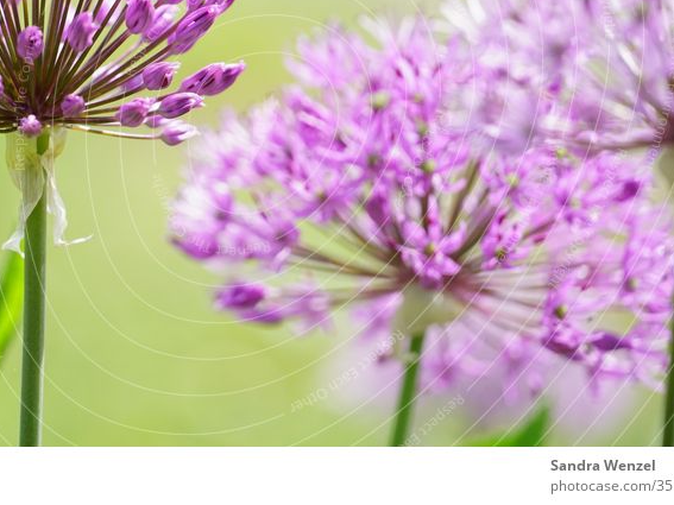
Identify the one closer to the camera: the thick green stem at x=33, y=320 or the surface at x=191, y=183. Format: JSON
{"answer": "thick green stem at x=33, y=320"}
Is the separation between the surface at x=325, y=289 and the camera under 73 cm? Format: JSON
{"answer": true}
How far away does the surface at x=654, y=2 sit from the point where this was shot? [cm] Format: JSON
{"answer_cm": 41.3}
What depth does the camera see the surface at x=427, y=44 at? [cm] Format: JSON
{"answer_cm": 43.6}
